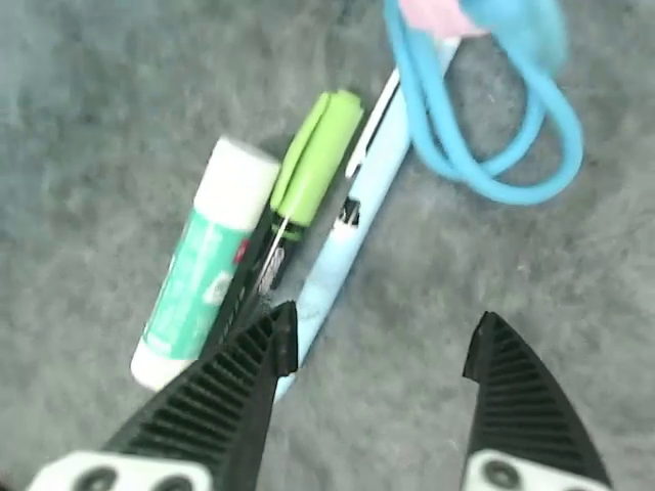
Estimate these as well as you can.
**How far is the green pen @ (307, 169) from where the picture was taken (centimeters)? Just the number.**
14.3

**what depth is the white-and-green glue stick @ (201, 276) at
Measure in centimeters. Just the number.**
14.3

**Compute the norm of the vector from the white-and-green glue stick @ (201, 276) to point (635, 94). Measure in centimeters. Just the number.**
14.7

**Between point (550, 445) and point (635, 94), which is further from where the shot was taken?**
point (635, 94)

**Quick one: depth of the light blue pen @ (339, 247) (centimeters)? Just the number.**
15.3

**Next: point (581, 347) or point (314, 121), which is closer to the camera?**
point (314, 121)

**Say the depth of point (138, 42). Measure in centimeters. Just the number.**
14.1

